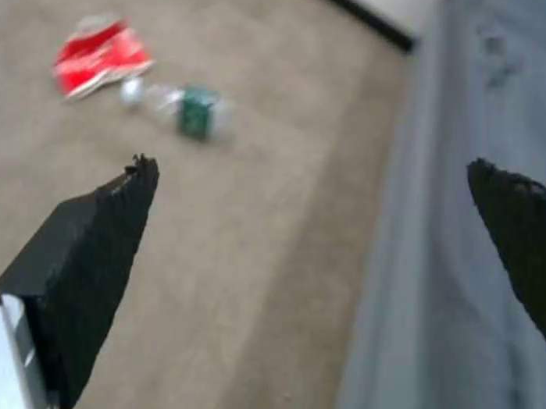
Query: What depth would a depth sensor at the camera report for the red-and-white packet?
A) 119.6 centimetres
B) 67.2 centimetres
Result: B
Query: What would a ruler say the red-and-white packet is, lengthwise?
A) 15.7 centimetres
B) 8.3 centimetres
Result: A
